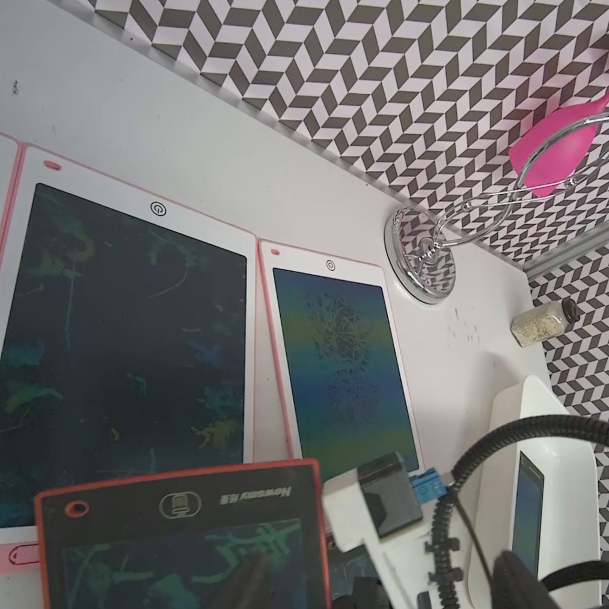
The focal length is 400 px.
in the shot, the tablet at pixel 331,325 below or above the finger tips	above
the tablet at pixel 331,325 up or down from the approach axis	down
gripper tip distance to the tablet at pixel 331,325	396 millimetres
